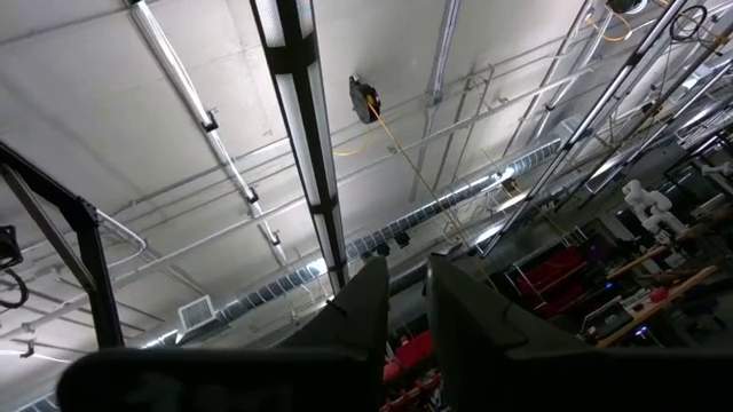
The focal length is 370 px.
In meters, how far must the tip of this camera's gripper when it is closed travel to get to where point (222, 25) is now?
2.130

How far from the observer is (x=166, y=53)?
1824mm

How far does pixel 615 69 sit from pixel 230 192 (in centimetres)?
413.9

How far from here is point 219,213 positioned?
301.4 centimetres

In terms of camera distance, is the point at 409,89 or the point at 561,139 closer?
the point at 409,89

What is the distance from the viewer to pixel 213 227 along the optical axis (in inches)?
122.50

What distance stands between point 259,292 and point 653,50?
4607mm

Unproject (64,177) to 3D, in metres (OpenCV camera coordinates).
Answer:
(-1.766, -0.174, 2.145)

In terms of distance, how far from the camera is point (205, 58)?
196.1cm

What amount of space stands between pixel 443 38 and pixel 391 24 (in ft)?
1.536

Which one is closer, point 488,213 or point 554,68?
point 554,68

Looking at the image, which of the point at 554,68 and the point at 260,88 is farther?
the point at 554,68

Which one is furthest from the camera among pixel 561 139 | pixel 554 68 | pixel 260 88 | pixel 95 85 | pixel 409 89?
pixel 561 139

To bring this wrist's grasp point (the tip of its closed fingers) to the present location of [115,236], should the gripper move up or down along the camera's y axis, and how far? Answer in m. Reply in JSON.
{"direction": "down", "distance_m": 0.189}

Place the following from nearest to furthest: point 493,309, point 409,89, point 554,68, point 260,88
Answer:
1. point 493,309
2. point 260,88
3. point 409,89
4. point 554,68

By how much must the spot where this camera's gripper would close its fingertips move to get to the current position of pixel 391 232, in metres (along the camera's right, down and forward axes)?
(0.271, 0.280, 4.308)

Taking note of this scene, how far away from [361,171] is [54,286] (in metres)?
2.570

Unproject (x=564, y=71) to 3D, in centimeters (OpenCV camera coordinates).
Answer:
(193.5, -134.1, 362.8)

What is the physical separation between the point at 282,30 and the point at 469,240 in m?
4.318

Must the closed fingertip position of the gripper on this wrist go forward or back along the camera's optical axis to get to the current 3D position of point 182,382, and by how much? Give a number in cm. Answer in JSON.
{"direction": "back", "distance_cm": 7.4}

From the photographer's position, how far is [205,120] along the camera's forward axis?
2233 millimetres

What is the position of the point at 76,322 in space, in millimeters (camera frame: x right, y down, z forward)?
(-2490, 979, 3144)

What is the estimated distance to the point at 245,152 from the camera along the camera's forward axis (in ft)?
8.588

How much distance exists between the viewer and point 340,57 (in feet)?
7.729

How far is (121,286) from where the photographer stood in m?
3.101

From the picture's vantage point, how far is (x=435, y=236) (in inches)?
199.72

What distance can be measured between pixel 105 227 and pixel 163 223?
364mm
